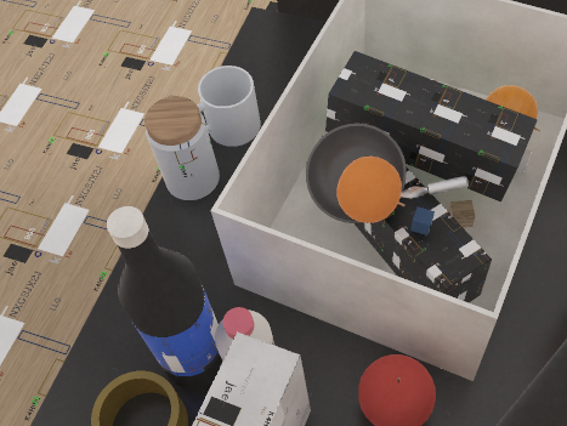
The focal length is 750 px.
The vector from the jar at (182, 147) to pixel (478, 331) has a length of 398 millimetres.
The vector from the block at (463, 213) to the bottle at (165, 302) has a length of 402 millimetres.
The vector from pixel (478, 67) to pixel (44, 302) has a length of 1058 millimetres.
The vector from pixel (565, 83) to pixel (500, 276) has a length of 268 millimetres.
